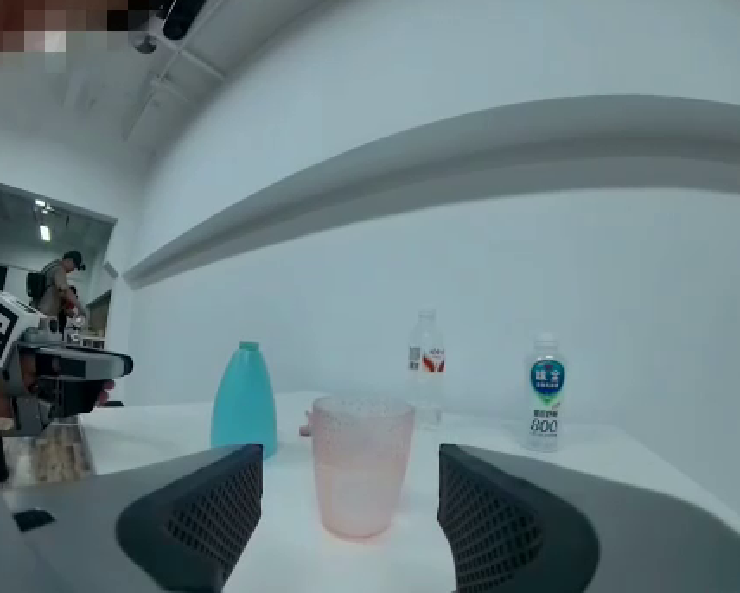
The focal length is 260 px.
1. distance camera the cup at x=362, y=467
about 14.8 cm
2. What's the straight distance from the spot at x=408, y=267 over to the spot at x=410, y=488?
about 60.9 cm
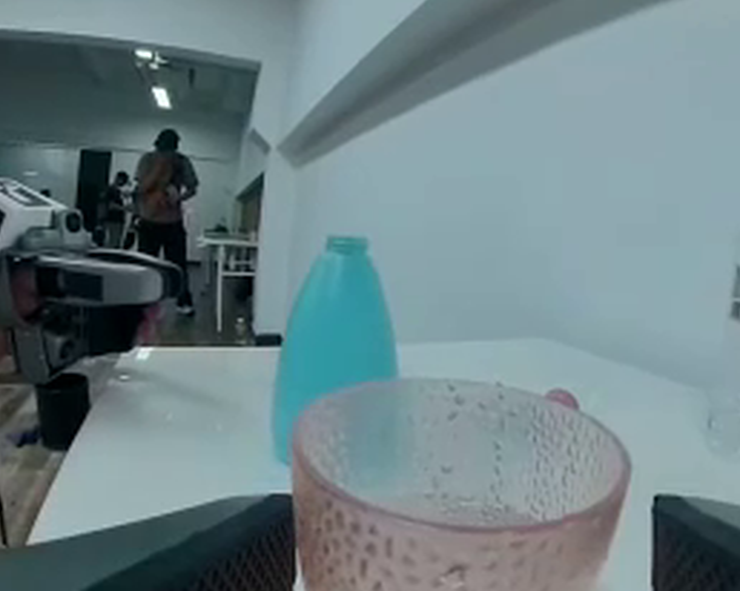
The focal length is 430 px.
3. distance camera the pink cup at x=463, y=552
about 7.3 cm
4. What's the straight distance from the pink cup at x=463, y=552 over to the spot at x=423, y=44?
about 138.6 cm
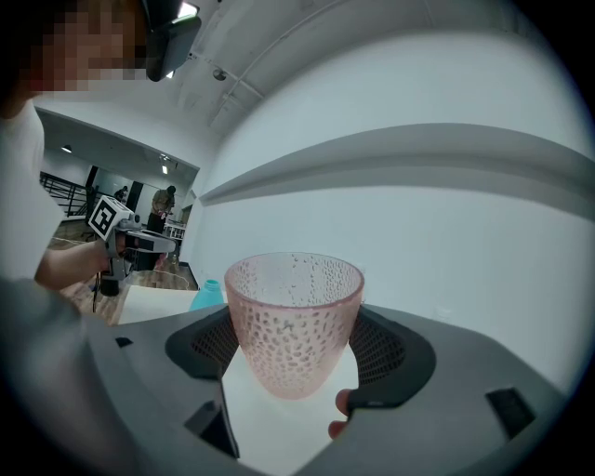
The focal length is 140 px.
5. distance camera the teal bottle-shaped container at x=206, y=295
about 19.9 cm
6. What's the straight distance from the spot at x=313, y=172 over to the teal bottle-shaped container at x=206, y=295?
about 81.7 cm
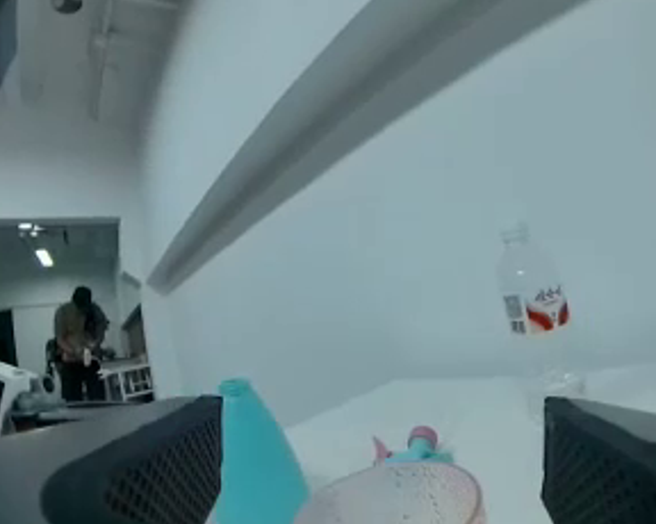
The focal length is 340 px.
7. distance camera the red label at x=536, y=313
about 31.2 cm
8. What's the straight distance from the red label at x=536, y=313 over to the spot at x=283, y=397?
about 121.1 cm
